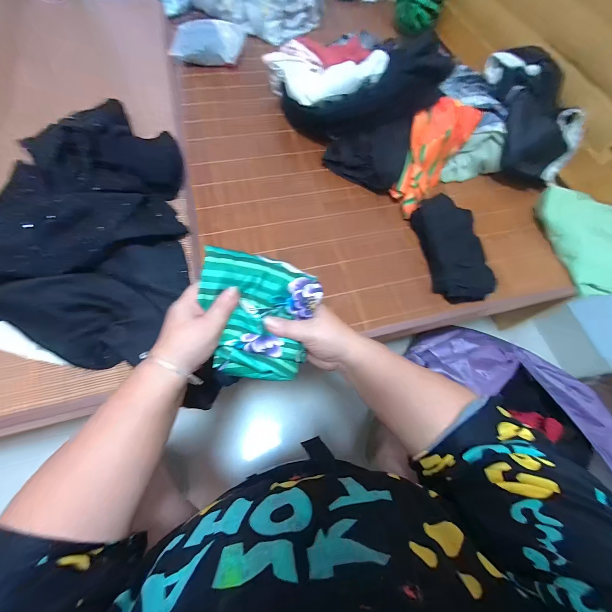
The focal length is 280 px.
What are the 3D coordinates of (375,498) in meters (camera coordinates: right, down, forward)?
(0.059, 0.165, 0.239)

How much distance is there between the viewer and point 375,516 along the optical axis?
221mm

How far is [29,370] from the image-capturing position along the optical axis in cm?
51.0

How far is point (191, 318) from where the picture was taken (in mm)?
302

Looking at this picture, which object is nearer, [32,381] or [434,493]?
[434,493]

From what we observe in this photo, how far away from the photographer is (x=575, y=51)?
2.348ft

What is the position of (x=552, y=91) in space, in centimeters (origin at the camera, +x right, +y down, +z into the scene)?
(56.8, -49.4, 64.2)

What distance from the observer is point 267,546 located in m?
0.21

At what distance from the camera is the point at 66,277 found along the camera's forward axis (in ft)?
1.29

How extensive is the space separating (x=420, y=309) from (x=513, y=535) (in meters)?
0.34

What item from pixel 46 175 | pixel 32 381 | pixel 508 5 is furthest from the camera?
pixel 508 5

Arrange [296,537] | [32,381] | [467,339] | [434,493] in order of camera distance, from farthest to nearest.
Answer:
[467,339] → [32,381] → [434,493] → [296,537]

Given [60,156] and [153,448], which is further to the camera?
[60,156]

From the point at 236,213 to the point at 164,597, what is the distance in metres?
0.53

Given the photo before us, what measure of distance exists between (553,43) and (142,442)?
50.41 inches

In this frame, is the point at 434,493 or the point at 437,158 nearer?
the point at 434,493

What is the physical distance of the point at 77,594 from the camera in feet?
0.65

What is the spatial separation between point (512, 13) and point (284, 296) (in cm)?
118.1

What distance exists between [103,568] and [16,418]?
0.46 metres

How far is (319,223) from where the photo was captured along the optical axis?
563 millimetres

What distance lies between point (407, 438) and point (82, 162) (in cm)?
63.3

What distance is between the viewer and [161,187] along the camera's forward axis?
0.54 meters

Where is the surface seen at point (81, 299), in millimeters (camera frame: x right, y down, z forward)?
(-317, -10, 394)
